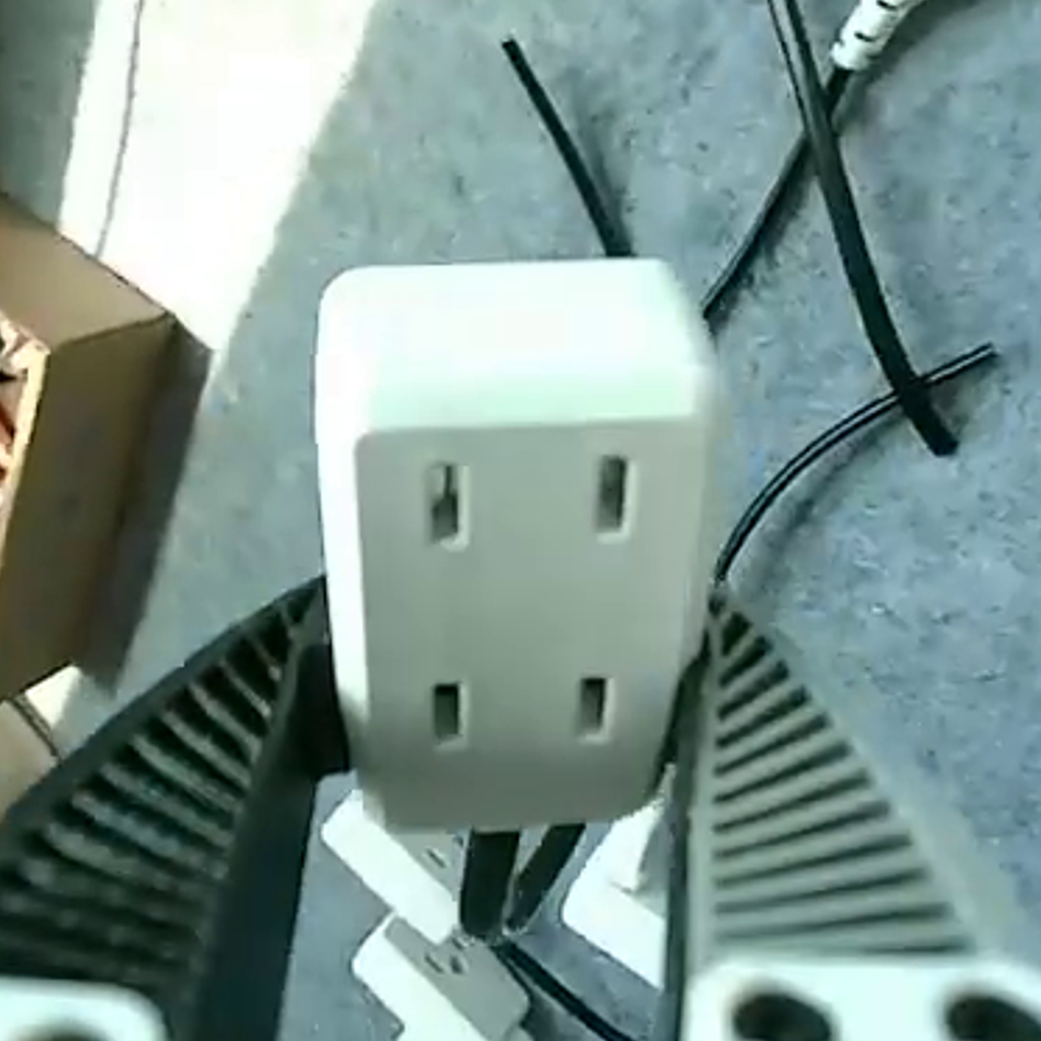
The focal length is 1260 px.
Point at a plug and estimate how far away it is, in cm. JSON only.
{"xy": [517, 414], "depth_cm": 9.8}
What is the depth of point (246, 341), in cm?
38.0
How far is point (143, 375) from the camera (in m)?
0.40
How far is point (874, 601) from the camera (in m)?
0.29
